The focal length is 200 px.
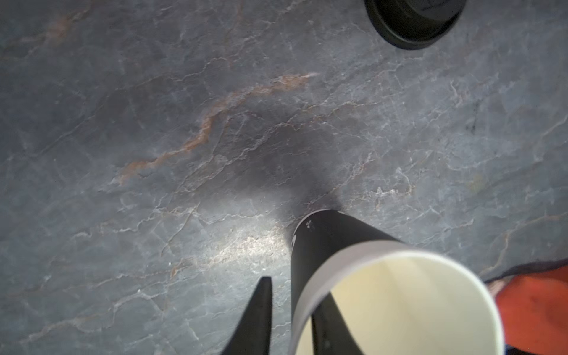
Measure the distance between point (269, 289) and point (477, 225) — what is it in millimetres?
240

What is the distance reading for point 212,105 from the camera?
15.9cm

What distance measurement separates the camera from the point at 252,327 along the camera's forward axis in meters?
0.064

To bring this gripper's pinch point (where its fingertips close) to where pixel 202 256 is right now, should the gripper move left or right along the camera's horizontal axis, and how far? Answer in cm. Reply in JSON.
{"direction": "left", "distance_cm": 7.4}

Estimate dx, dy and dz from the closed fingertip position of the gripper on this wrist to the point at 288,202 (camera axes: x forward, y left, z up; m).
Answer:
(0.083, -0.002, 0.028)

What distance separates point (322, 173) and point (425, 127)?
104 mm

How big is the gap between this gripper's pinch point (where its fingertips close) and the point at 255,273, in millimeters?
99

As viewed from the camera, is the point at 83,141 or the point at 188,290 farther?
the point at 188,290

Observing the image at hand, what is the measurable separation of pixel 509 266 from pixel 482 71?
19.9cm

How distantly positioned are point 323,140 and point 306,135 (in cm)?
1.6

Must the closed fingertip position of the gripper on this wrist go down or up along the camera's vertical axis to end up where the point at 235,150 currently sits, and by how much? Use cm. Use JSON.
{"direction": "up", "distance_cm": 7.0}

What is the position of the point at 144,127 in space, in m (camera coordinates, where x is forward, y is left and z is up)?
(0.154, 0.111, 0.034)

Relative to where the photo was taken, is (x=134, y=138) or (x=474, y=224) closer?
(x=134, y=138)

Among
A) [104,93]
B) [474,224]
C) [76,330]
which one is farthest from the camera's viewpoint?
[474,224]

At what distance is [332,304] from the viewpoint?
0.242 feet

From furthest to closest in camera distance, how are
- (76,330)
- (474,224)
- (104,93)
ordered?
(474,224) > (76,330) > (104,93)

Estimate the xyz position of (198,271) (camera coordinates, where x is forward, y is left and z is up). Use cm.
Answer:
(17.5, 7.8, -8.0)

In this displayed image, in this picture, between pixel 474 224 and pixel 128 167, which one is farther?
pixel 474 224

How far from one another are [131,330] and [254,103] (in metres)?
0.212

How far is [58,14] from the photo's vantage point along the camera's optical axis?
138 mm

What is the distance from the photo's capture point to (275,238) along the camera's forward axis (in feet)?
0.592

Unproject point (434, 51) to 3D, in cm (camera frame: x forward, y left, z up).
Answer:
(17.6, -13.0, 10.2)

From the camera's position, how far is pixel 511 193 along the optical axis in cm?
20.8

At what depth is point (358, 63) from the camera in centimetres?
16.9

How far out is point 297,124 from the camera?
169mm

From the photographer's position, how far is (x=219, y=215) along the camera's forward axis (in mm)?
171

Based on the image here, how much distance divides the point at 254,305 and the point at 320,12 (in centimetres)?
19.1
